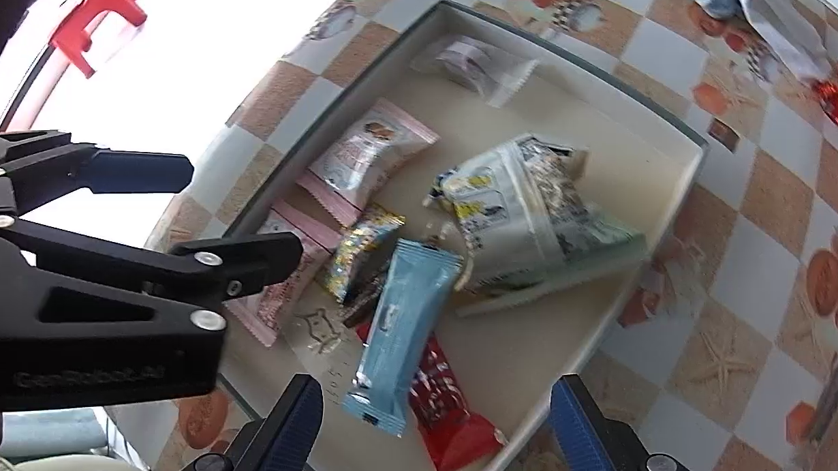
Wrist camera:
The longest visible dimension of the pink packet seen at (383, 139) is 7.9 cm.
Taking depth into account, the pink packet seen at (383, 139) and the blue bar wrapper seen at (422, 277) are 9.1 cm apart.
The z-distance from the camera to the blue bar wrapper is 21.7 cm.
